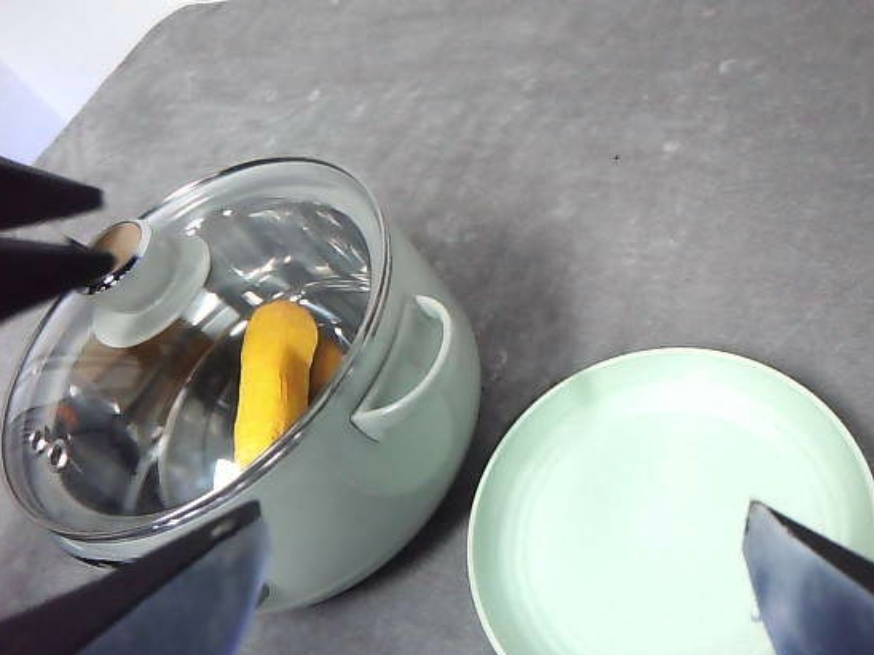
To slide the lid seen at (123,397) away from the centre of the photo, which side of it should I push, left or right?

right

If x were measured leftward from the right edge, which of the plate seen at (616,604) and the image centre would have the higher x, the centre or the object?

the centre

